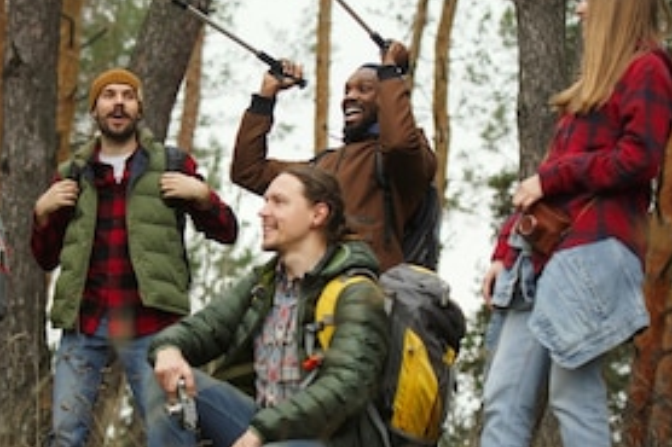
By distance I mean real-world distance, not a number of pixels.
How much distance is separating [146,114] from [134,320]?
2.57 metres

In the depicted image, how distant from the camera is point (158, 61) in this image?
911 centimetres

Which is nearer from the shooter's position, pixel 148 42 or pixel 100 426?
pixel 100 426

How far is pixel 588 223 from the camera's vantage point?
5181 millimetres

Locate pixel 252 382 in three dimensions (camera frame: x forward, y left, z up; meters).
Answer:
(5.82, 0.28, -0.54)

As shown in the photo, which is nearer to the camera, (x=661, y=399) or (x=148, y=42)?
(x=148, y=42)

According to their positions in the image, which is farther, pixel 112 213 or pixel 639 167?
pixel 112 213

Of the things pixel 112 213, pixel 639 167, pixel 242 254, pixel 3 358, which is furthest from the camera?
pixel 242 254

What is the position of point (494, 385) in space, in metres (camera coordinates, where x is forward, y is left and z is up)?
(5.35, -0.49, -0.50)

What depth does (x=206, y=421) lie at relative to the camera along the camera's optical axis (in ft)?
18.5

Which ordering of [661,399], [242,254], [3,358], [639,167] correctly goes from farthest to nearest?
[242,254], [661,399], [3,358], [639,167]

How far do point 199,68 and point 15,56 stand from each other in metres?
15.1

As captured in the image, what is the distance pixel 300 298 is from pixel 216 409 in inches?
18.0

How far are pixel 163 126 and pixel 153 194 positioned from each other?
2.46 metres

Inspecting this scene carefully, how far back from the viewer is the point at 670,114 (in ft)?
17.2

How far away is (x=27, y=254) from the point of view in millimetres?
8766

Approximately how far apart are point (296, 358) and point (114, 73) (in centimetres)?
187

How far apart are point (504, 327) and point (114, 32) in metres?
20.7

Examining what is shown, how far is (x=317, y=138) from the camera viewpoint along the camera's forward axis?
20577 mm

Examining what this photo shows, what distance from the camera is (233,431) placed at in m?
5.65

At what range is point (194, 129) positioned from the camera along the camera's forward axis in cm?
2389

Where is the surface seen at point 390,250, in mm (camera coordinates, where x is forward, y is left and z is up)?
(6586, -206, -101)

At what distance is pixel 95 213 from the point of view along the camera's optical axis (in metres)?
6.76
